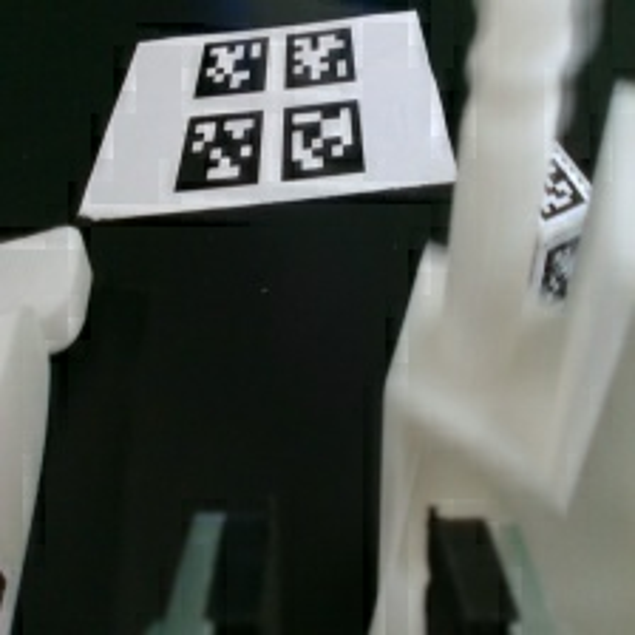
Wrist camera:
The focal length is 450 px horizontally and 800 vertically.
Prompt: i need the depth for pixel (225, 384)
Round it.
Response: about 19 cm

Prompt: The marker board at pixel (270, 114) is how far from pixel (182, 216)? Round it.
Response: about 8 cm

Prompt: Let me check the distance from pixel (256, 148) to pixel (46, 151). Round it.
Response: about 14 cm

